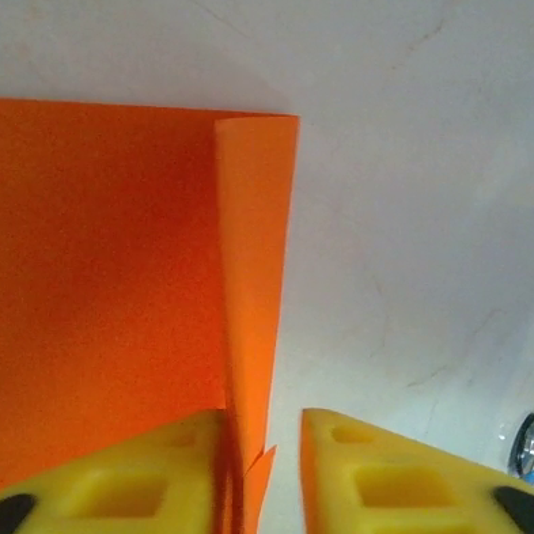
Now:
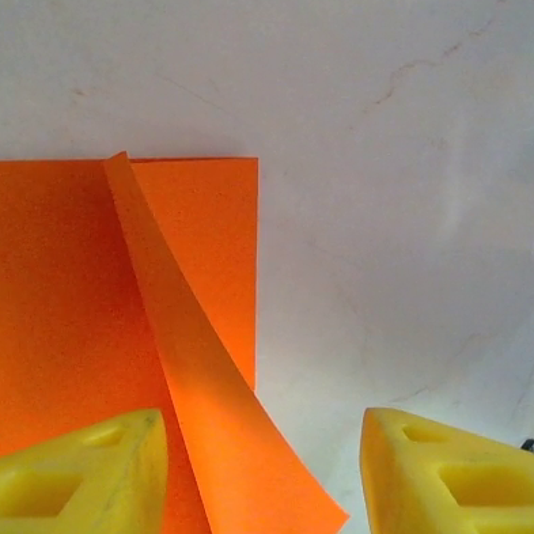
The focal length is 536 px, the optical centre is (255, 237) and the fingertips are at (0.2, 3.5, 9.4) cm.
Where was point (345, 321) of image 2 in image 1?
[367, 300]
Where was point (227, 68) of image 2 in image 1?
out of view
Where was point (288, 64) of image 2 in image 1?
out of view
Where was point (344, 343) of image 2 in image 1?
[363, 325]
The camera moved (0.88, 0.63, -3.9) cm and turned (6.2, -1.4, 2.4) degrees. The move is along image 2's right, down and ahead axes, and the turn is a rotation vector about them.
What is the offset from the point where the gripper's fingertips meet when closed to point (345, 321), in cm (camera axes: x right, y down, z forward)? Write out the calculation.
Same point in image 1: (367, 300)
Lens distortion: small
With the camera's turn undone = (367, 300) rotated by (-6.2, 1.4, -2.4) degrees = (387, 355)
Disparity in x = 387 - 345 = 42 px
Pixels from centre = 387 - 255 = 132 px
Depth = (focal length × move right - pixels from centre × move ahead) / disparity = (536 × 0.88 - 132 × (-3.9)) / 42 = (471.68 - (-514.8)) / 42 = 986.48 / 42 = 23.5 cm
Right of the camera = (x - centre x) × depth / focal length = (345 - 255) × 23.5 / 536 = 3.9 cm
Down from the camera = (y - centre y) × depth / focal length = (321 - 237) × 23.5 / 536 = 3.7 cm
From the fingertips = (right, down, depth) - fingertips = (3.9, 3.7, 23.5) - (0.2, 3.5, 9.4) = (3.7, 0.2, 14.1) cm
Between the fingers? no
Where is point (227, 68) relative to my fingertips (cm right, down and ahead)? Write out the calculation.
Same point in image 1: out of view, so can't triangulate
Estimated depth ≈ 17.7 cm
Right of the camera = (x - centre x) × depth / focal length = (227 - 255) × 17.7 / 536 = -0.9 cm
Down from the camera = (y - centre y) × depth / focal length = (68 - 237) × 17.7 / 536 = -5.6 cm
From the fingertips = (right, down, depth) - fingertips = (-0.9, -5.6, 17.7) - (0.2, 3.5, 9.4) = (-1.1, -9.1, 8.3) cm
Between the fingers? no
